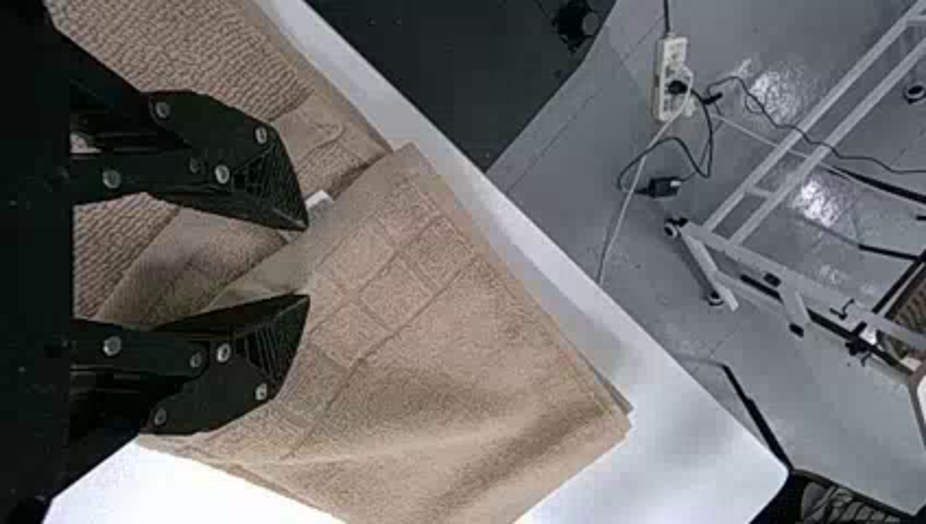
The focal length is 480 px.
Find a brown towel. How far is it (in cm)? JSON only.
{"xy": [442, 411], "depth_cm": 27.3}
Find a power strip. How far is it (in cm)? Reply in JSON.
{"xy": [673, 44], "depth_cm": 116.9}
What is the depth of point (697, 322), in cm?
177.0
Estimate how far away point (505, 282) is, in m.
0.26
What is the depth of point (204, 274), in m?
0.20
